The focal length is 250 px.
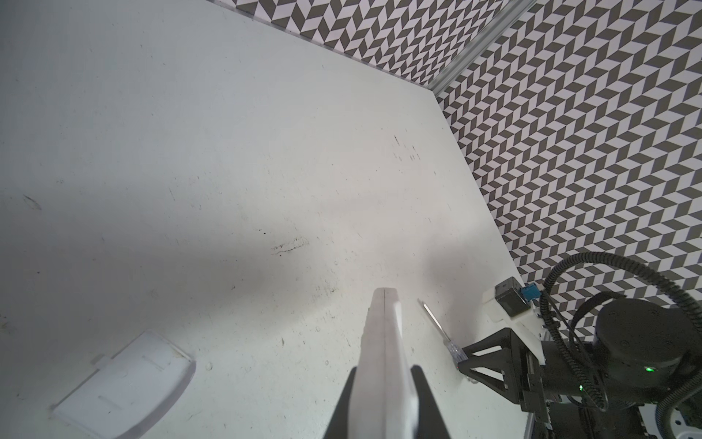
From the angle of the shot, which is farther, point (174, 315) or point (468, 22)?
point (468, 22)

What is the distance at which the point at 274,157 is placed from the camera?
276 mm

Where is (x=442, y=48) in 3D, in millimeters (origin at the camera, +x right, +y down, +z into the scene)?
(158, -439, 604)

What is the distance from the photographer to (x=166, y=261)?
180mm

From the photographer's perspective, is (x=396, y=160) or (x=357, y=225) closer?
(x=357, y=225)

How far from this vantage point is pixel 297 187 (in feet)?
0.93

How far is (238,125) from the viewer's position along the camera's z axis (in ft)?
0.85

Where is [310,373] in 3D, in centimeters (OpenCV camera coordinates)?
(-6.1, 11.1, 22.0)

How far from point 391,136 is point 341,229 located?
0.25 metres

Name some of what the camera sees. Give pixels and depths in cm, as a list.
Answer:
- remote control (383, 341): 8.2 cm
- loose white battery cover (125, 383): 14.7 cm

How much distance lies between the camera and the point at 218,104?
0.25 m

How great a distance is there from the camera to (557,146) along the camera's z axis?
24.49 inches

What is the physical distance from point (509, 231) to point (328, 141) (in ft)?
2.02

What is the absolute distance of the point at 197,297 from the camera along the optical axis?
0.18 metres

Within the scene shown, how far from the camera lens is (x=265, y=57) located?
0.32 meters

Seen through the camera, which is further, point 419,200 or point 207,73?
point 419,200

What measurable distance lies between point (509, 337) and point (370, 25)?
1.720ft

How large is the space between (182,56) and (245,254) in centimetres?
20.1
